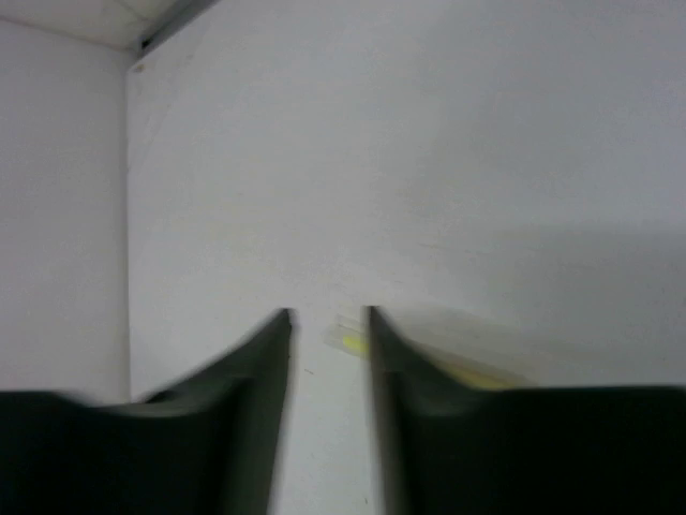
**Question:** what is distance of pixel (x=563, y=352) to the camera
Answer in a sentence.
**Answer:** Pixel (x=563, y=352) appears at a camera distance of 147 millimetres.

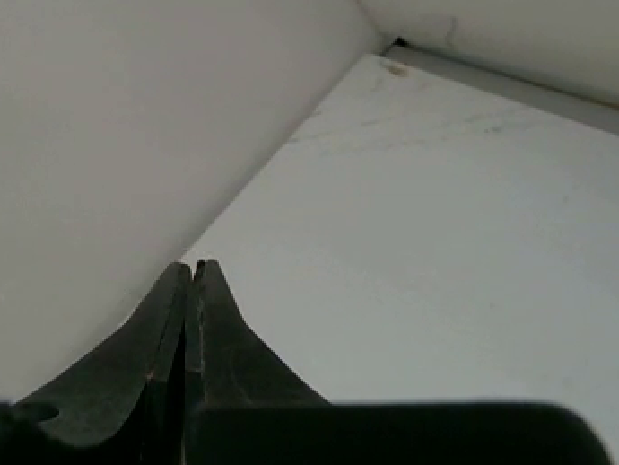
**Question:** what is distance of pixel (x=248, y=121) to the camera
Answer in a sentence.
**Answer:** Pixel (x=248, y=121) appears at a camera distance of 711 millimetres.

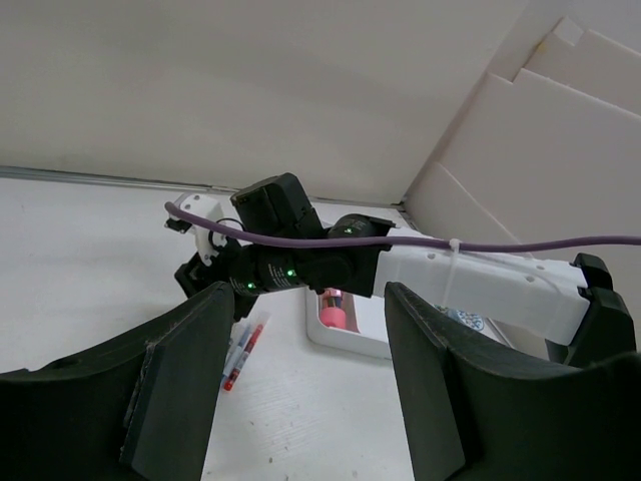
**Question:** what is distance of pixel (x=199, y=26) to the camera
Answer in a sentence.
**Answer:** Pixel (x=199, y=26) appears at a camera distance of 572 millimetres.

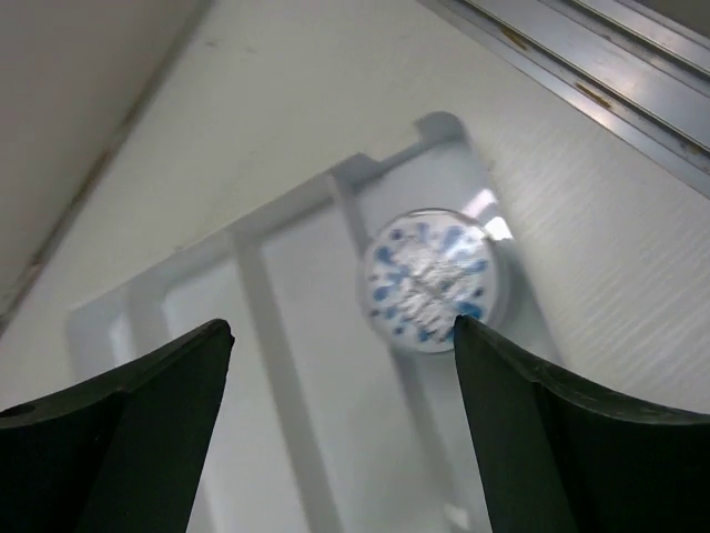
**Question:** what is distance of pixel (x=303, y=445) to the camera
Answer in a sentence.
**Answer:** Pixel (x=303, y=445) appears at a camera distance of 278 millimetres.

